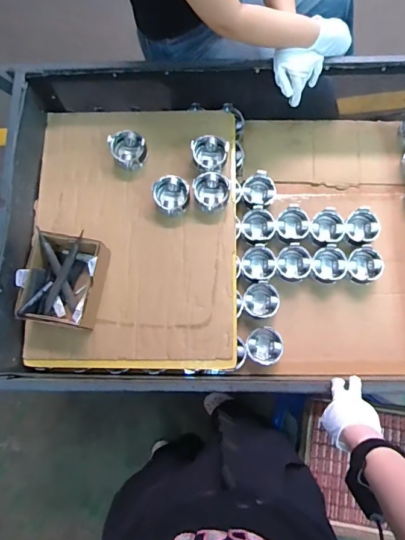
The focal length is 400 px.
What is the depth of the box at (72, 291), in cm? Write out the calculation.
Edges: (81, 232), (67, 325)
Real size ≈ 21.7 cm
Size in pixels = √((81 − 67)² + (325 − 232)²) = 94 px
Depth = focal length × real size / size in pixels = 400 × 21.7 / 94 = 92.3 cm
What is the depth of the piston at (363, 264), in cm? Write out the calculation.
Edges: (366, 245), (366, 283)
Real size ≈ 9.7 cm
Size in pixels = 283 − 245 = 38 px
Depth = focal length × real size / size in pixels = 400 × 9.7 / 38 = 102.1 cm
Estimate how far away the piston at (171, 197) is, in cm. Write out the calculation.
Edges: (170, 175), (170, 215)
Real size ≈ 10.0 cm
Size in pixels = 215 − 175 = 40 px
Depth = focal length × real size / size in pixels = 400 × 10.0 / 40 = 100.0 cm
